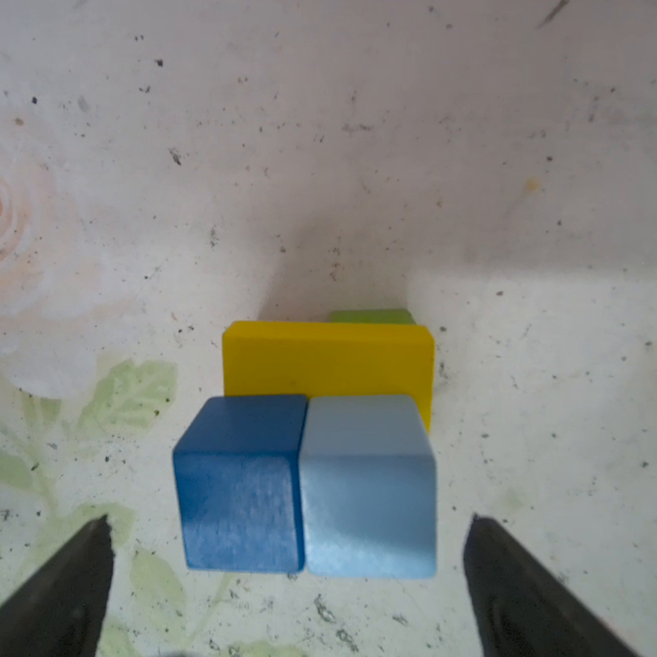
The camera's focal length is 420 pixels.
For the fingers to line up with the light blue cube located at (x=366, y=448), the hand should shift 18 mm right.
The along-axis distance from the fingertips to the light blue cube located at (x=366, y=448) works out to 8 mm.
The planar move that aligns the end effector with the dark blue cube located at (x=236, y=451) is 11 mm left and 15 mm up.
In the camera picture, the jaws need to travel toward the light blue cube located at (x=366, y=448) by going up.
